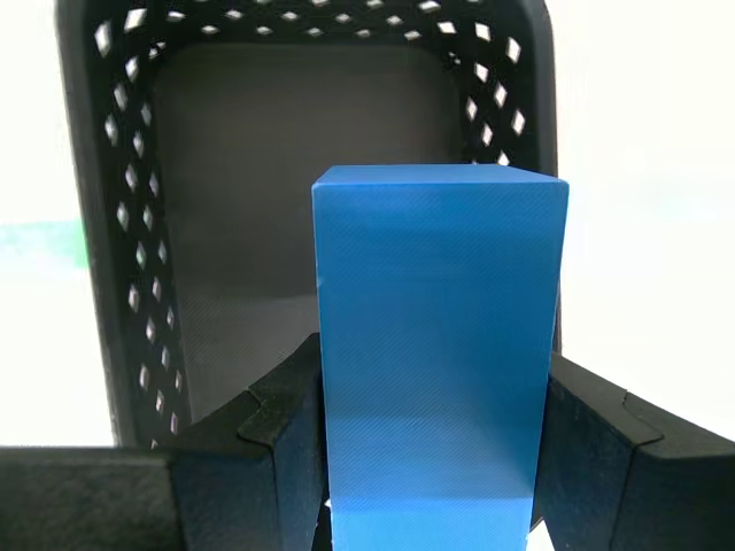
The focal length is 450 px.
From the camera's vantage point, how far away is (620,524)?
6.0 centimetres

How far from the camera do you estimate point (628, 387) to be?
22.9 cm

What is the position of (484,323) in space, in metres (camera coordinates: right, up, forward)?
(0.018, -0.007, 0.077)

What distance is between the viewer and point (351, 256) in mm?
73

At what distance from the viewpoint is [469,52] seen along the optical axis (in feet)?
0.559

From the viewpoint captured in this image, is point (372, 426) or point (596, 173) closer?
point (372, 426)

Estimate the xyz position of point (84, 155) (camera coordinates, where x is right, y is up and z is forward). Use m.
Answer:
(-0.075, 0.032, 0.114)

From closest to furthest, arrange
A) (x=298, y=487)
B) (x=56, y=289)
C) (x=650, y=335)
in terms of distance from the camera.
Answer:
(x=298, y=487) → (x=56, y=289) → (x=650, y=335)

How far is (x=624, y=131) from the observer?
0.211 meters

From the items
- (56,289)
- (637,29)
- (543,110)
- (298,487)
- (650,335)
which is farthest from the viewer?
(650,335)

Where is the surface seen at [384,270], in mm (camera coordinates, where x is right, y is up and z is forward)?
(1, 1, 73)

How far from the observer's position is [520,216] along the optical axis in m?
0.071

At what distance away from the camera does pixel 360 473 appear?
0.086 m

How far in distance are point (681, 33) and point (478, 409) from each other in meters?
0.229

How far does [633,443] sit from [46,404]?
0.638 feet

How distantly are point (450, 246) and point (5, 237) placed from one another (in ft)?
0.557

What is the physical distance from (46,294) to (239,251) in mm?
71

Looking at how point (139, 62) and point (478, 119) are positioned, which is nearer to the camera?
point (139, 62)

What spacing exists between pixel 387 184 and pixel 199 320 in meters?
0.133

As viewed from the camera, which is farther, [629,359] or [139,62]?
[629,359]

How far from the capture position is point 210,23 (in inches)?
6.02

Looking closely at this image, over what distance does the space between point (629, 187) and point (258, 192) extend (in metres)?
0.173

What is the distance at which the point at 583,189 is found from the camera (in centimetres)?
21.0
